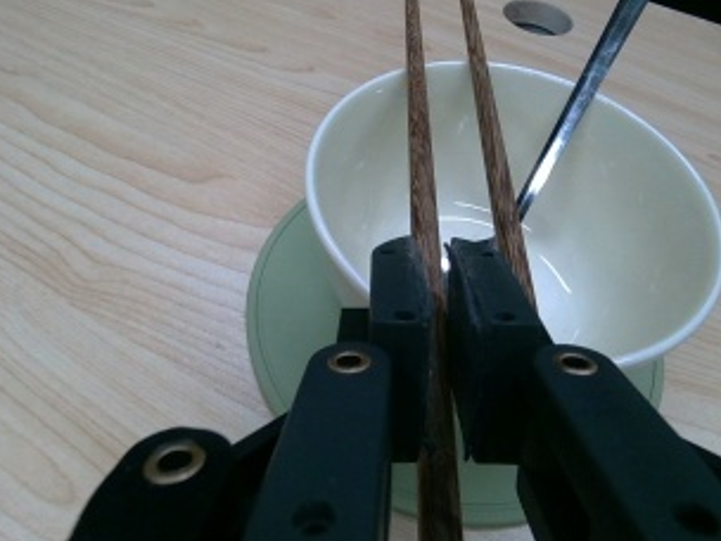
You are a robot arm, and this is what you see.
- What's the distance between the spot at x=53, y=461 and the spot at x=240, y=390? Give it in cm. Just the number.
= 5.8
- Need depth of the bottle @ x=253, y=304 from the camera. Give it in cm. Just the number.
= Can't see any bottle
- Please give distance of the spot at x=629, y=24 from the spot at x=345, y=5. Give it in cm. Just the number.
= 21.9
